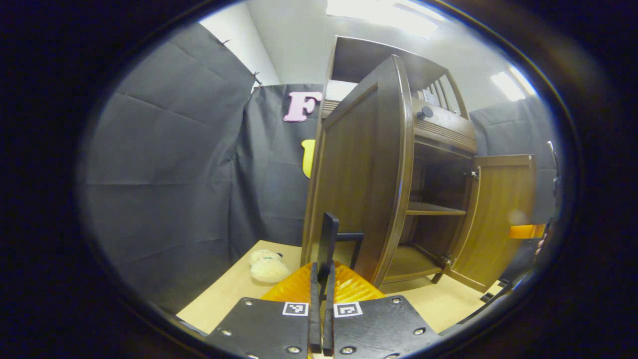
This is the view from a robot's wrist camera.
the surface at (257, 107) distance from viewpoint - 82.3 centimetres
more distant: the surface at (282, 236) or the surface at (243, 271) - the surface at (282, 236)
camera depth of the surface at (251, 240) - 80.2 centimetres
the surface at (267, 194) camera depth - 81.0 centimetres
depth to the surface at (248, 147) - 81.0 centimetres
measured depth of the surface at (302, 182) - 82.0 centimetres
